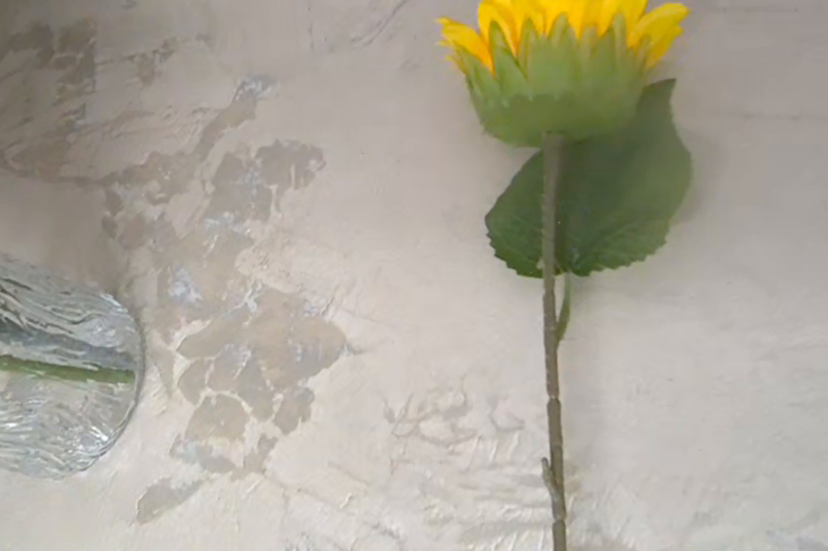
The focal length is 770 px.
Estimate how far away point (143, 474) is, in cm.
33.9
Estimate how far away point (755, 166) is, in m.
0.281
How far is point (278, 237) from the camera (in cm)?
35.6
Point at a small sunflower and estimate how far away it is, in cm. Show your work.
Pixel: (555, 58)
Edges: (461, 70), (666, 52)
Apparent size = √((666 − 461)² + (70 − 52)²) = 206 px
Physical size ≈ 7.5 cm
Distance from the camera = focal length × physical size / apparent size = 770 × 7.5 / 206 = 28.0 cm
